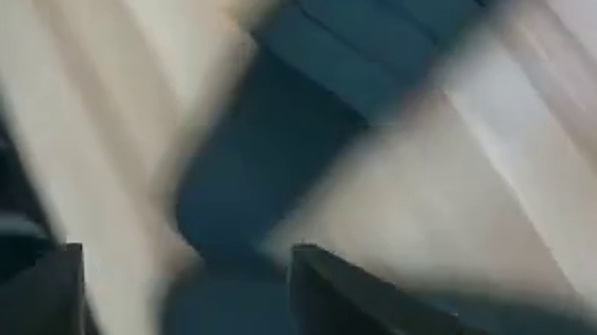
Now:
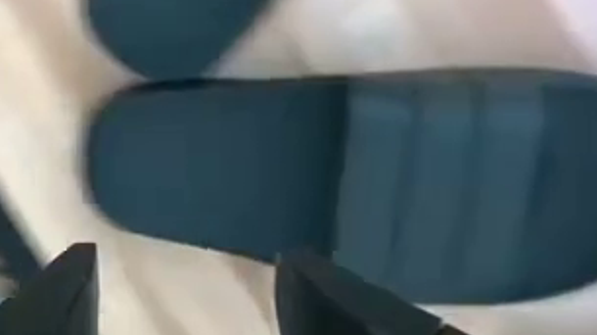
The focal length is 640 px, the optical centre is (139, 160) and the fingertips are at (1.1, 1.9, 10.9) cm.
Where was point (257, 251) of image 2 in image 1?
out of view
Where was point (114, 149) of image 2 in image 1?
[184, 311]
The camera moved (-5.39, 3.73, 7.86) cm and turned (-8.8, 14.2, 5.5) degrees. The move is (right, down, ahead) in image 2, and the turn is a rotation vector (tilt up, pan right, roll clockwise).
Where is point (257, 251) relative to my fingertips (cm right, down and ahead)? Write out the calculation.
Same point in image 1: out of view, so can't triangulate
Depth ≈ 31.0 cm
Right of the camera = (x − centre x) × depth / focal length = (257 − 139) × 31.0 / 640 = 5.7 cm
Down from the camera = (y − centre y) × depth / focal length = (251 − 160) × 31.0 / 640 = 4.4 cm
From the fingertips = (right, down, depth) − fingertips = (5.7, 4.4, 31.0) − (1.1, 1.9, 10.9) = (4.6, 2.5, 20.1) cm
Between the fingers? no
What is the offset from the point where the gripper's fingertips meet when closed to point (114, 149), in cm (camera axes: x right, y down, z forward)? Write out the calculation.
Same point in image 1: (184, 311)
Lens distortion: small
With the camera's turn undone = (184, 311) rotated by (8.8, -14.2, -5.5) degrees = (34, 214)
Parallax in x = 34 − 114 = -80 px
Pixels from centre = 34 − 139 = -105 px
Depth = (focal length × move right − pixels from centre × move ahead) / parallax = (640 × (-5.39) − (-105) × 7.86) / (-80) = (-3449.6 − (-825.3)) / (-80) = -2624.3 / (-80) = 32.8 cm
Right of the camera = (x − centre x) × depth / focal length = (114 − 139) × 32.8 / 640 = -1.3 cm
Down from the camera = (y − centre y) × depth / focal length = (149 − 160) × 32.8 / 640 = -0.6 cm
From the fingertips = (right, down, depth) − fingertips = (-1.3, -0.6, 32.8) − (1.1, 1.9, 10.9) = (-2.4, -2.5, 21.9) cm
Between the fingers? no
